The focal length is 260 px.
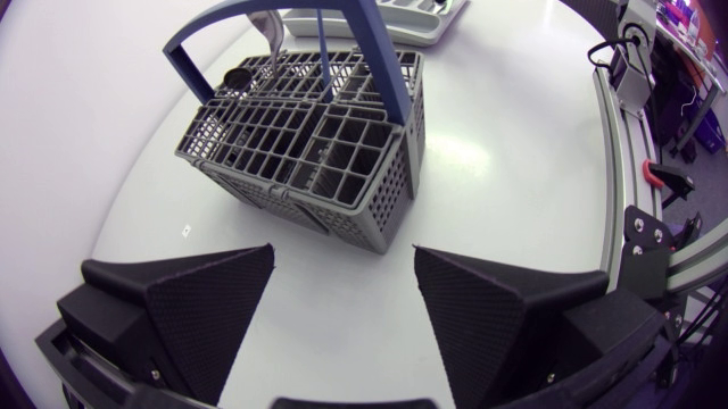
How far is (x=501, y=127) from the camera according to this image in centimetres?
27.1

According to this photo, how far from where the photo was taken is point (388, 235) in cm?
22.1

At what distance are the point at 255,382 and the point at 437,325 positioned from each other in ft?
0.82

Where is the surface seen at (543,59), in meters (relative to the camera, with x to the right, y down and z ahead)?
(0.317, -0.210, 0.305)

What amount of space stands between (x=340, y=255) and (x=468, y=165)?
0.17 m

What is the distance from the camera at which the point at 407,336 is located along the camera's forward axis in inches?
7.85

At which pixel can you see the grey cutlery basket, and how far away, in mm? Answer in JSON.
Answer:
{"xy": [364, 210], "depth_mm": 147}

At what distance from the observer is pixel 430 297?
0.08m

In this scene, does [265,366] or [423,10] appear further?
[423,10]

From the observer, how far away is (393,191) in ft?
0.63

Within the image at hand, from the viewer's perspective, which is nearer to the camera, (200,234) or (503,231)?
(503,231)

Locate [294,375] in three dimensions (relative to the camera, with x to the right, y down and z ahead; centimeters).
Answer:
(-5.9, 19.1, 20.2)

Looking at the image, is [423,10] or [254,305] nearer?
[254,305]

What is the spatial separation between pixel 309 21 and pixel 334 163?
40.5 centimetres

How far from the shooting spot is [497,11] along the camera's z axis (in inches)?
15.55

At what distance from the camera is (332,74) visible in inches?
8.02

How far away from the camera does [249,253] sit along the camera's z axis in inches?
3.32

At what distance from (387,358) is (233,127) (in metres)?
0.25
